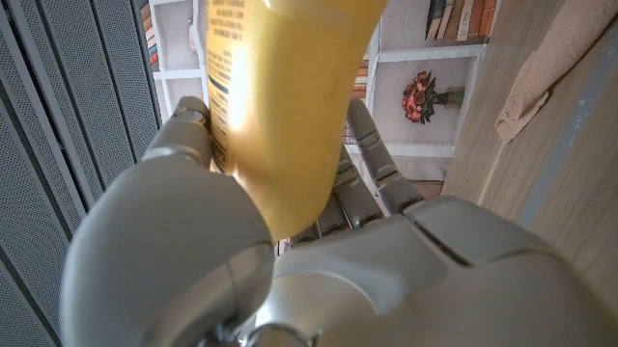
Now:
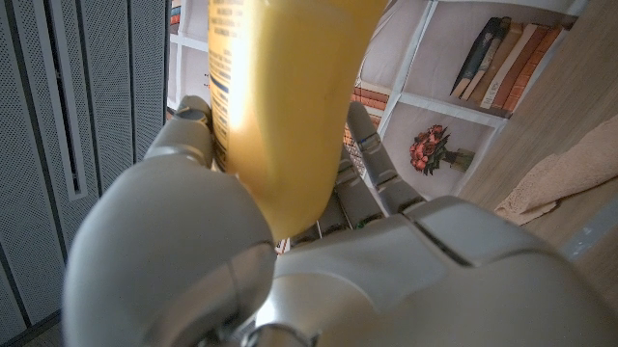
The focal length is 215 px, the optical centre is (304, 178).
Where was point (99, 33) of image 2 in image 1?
[89, 97]
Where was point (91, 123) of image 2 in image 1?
[100, 183]
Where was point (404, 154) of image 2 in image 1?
[397, 111]
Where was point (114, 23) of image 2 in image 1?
[99, 84]
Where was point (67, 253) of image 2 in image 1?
hidden
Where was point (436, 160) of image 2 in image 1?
[430, 106]
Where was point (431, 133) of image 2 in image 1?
[417, 82]
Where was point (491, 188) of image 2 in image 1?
[488, 110]
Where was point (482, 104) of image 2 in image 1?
[458, 38]
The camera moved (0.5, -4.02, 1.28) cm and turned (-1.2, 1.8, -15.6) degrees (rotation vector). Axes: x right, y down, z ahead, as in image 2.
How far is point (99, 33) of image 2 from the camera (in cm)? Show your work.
Same point in image 1: (89, 97)
Lens distortion: small, but non-square pixels can throw off triangulation
Depth by eye ≈ 98.5 cm
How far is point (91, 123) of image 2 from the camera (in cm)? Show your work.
Same point in image 1: (100, 183)
Lens distortion: small
With the camera's turn undone = (100, 183) rotated by (1.2, -1.8, 15.6) degrees = (93, 121)
Disparity in x = 93 − 91 = 2 px, too small to triangulate
Depth by eye ≈ 109.3 cm
